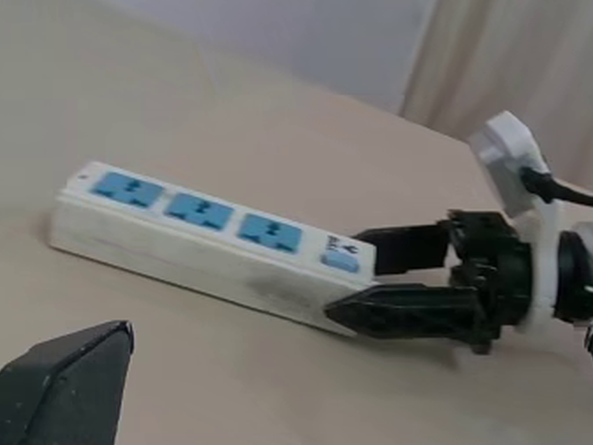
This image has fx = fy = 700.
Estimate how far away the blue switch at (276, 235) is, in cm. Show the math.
Real span: about 3.2 cm
Edges: (242, 225), (299, 242)
Apparent span = sqrt((299 - 242)^2 + (242 - 225)^2) = 59 px
Distance from the camera = focal length * real span / apparent span = 700 * 3.2 / 59 = 38.0 cm
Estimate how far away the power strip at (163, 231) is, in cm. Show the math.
Real span: about 16.5 cm
Edges: (57, 199), (358, 290)
Apparent span = sqrt((358 - 57)^2 + (290 - 199)^2) = 314 px
Distance from the camera = focal length * real span / apparent span = 700 * 16.5 / 314 = 36.8 cm
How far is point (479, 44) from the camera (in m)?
1.307
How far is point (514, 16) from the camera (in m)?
1.262
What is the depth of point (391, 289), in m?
0.348
